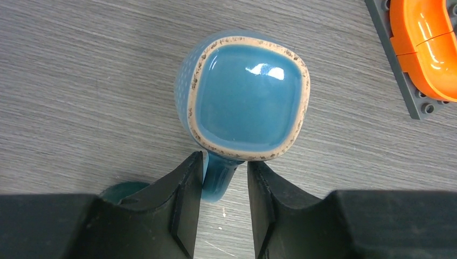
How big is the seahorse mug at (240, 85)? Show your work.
True size: about 5.6 cm
Edge pixels: (225, 30), (262, 160)
Apparent size = sqrt((262 - 225)^2 + (160 - 30)^2) = 135 px
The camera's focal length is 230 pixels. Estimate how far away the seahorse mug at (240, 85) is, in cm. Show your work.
Depth = focal length * true size / apparent size = 230 * 5.6 / 135 = 9.5 cm
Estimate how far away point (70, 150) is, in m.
0.20
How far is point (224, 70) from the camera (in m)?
0.09
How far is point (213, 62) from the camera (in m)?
0.09
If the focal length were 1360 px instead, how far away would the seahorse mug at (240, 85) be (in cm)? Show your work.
Depth = focal length * true size / apparent size = 1360 * 5.6 / 135 = 56.4 cm
